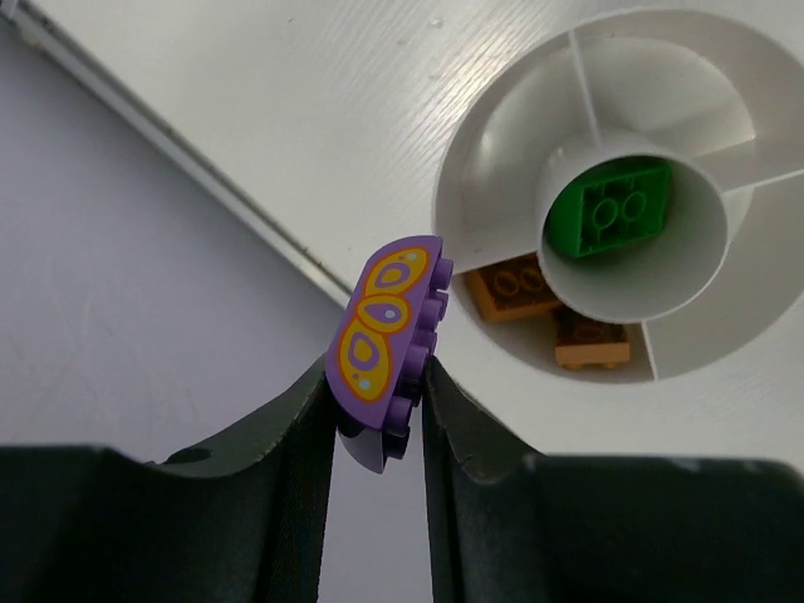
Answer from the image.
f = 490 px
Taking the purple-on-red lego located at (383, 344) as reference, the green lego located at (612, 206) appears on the right side in the photo.
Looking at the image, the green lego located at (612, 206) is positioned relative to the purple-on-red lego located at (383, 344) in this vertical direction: up.
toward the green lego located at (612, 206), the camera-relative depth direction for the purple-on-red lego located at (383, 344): farther
